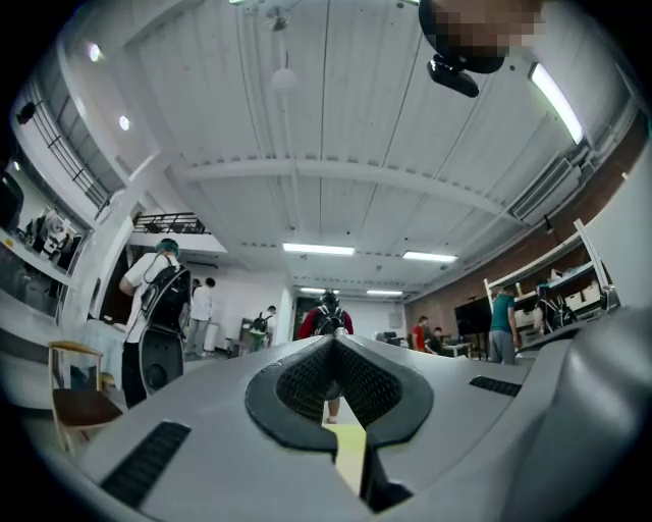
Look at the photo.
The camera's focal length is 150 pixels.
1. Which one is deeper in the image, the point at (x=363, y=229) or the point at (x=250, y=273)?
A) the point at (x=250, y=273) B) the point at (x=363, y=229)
A
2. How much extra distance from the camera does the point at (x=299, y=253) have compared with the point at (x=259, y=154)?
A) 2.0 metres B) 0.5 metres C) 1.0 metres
A
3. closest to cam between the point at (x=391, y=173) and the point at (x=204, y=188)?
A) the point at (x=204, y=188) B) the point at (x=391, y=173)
B
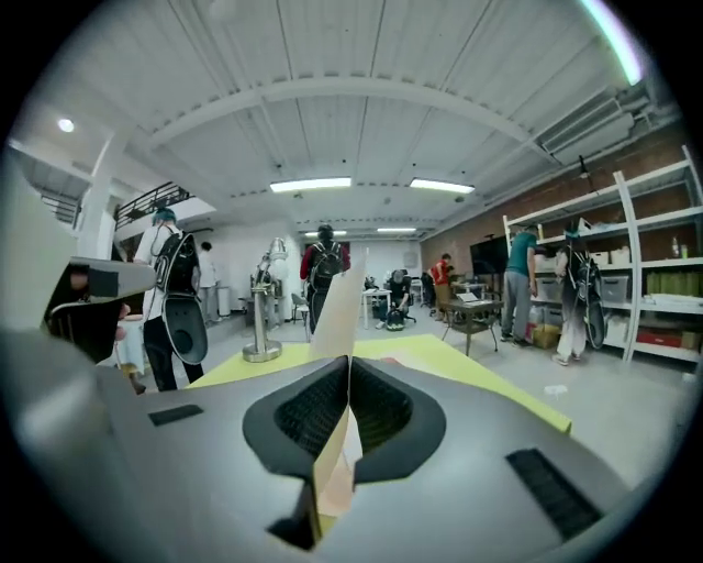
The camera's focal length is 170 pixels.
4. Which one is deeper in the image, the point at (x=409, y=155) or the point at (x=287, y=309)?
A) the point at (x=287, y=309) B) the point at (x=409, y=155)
A
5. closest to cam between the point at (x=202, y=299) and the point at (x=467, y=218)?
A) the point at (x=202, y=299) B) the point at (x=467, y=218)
A
